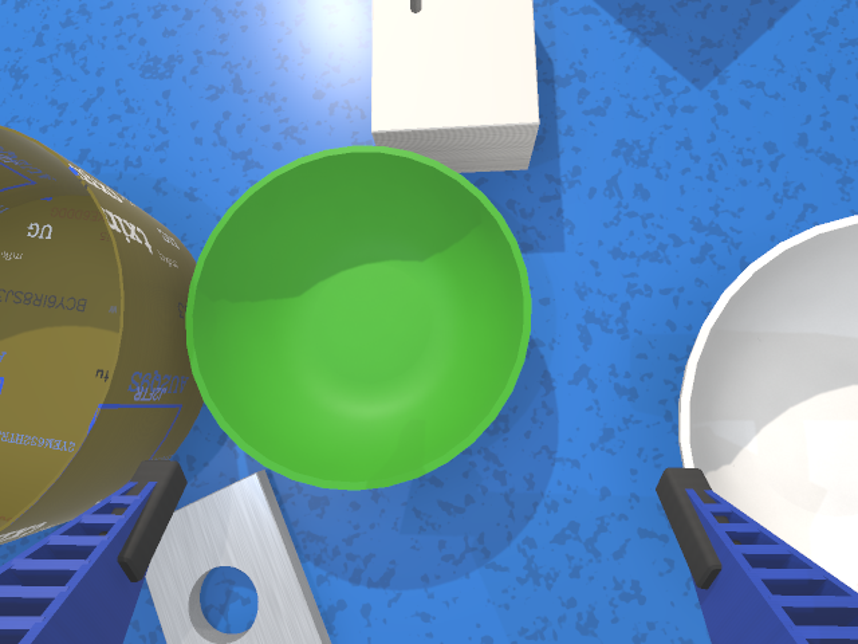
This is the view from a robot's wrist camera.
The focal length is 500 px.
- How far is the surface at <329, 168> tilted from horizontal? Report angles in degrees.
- 67°
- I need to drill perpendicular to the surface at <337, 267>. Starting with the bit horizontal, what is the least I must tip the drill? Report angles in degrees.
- 88°
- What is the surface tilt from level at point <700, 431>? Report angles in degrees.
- 49°
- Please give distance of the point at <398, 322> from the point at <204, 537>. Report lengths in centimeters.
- 12.7 cm
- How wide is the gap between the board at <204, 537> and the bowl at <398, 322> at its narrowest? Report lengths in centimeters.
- 2.6 cm
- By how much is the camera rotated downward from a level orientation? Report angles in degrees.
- 79°
